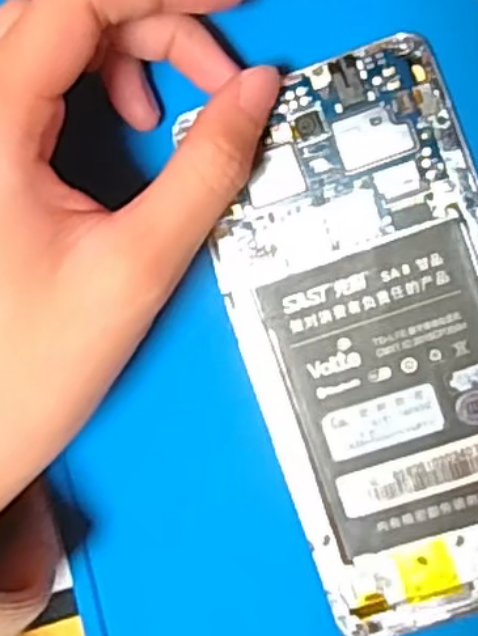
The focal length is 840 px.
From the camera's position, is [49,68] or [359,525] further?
[359,525]

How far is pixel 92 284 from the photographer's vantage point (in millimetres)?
186

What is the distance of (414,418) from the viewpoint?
0.216 metres

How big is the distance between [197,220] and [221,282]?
0.036 meters

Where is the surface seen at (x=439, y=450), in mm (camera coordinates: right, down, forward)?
(51, 33, 216)

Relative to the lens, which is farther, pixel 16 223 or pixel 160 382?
pixel 160 382

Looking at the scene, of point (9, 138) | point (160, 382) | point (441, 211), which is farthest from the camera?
point (160, 382)

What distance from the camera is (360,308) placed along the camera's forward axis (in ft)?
0.704

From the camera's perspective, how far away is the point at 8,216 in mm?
175

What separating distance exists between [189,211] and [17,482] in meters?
0.074

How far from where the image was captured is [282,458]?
0.225 m

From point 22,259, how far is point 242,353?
0.067 m

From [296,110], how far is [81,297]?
0.232 ft

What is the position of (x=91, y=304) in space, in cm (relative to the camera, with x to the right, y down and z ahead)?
(-3.2, -0.4, 18.7)

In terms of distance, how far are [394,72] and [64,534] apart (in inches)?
5.94

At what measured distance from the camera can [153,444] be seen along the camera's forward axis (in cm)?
23.7

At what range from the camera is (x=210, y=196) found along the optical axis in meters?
0.189

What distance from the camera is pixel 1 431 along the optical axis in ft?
0.646

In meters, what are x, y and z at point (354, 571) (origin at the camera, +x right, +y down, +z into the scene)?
(0.030, 0.063, 0.225)

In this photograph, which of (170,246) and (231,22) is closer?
(170,246)

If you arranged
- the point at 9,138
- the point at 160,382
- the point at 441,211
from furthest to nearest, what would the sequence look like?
the point at 160,382
the point at 441,211
the point at 9,138

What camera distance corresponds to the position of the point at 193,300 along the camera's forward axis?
227mm

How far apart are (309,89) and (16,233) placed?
0.263ft
